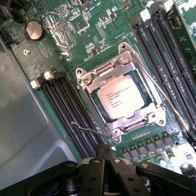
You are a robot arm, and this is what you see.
> What is the Euclidean distance between the cpu at (x=121, y=97) and the green motherboard at (x=95, y=24)? Answer in mm.
84 mm.
> Give me the range from the camera to the green motherboard at (x=95, y=24). Answer in mm.
173 mm.
> Depth reading at the cpu at (x=121, y=97)? Answer in mm.
178 mm.
> How far off is the spot at (x=140, y=112) from whoever took this picture? Answer in mm.
179 mm.
> What distance separates the spot at (x=83, y=25) from the camera? Answer in mm.
175 mm.
> Could you figure out which of the spot at (x=154, y=97) and the spot at (x=91, y=165) is farther away?
The spot at (x=154, y=97).
